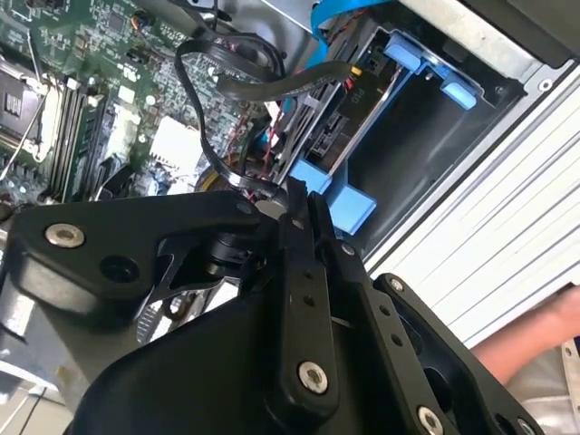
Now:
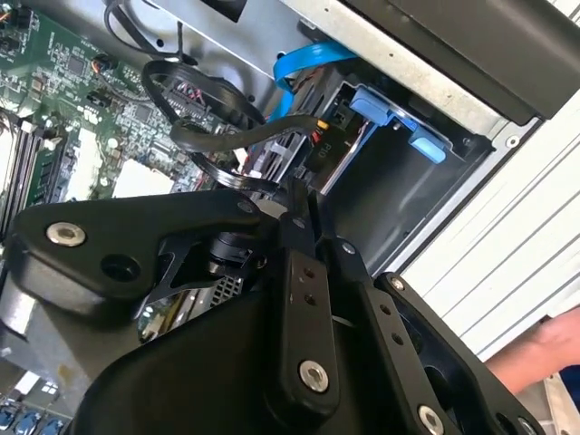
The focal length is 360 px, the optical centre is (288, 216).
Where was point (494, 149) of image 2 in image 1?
[526, 94]
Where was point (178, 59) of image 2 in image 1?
[213, 15]
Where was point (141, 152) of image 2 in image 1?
[177, 110]
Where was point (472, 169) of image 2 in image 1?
[503, 114]
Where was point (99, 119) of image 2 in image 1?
[137, 76]
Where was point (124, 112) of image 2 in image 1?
[161, 70]
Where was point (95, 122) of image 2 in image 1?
[134, 80]
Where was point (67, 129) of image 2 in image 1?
[108, 86]
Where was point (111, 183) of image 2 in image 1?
[149, 140]
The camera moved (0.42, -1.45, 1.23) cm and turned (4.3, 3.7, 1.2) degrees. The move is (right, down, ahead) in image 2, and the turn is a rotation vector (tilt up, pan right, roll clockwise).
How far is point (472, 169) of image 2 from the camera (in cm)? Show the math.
In image 1: (503, 114)
Lens distortion: small
Corrected for the turn = (503, 114) rotated by (-4.3, -3.7, -1.2) degrees = (467, 142)
Parallax in y = 142 - 169 = -27 px
Pixels from centre = 142 - 216 = -74 px
Depth = (focal length * move down - pixels from centre * move ahead) / parallax = (360 * (-1.45) - (-74) * 1.23) / (-27) = (-522 - (-91.02)) / (-27) = -430.98 / (-27) = 16.0 cm
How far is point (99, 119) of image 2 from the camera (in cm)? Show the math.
In image 1: (137, 76)
Lens distortion: small
Corrected for the turn = (137, 76) rotated by (-4.3, -3.7, -1.2) degrees = (111, 106)
Parallax in y = 106 - 119 = -13 px
Pixels from centre = 106 - 216 = -110 px
Depth = (focal length * move down - pixels from centre * move ahead) / parallax = (360 * (-1.45) - (-110) * 1.23) / (-13) = (-522 - (-135.3)) / (-13) = -386.7 / (-13) = 29.7 cm
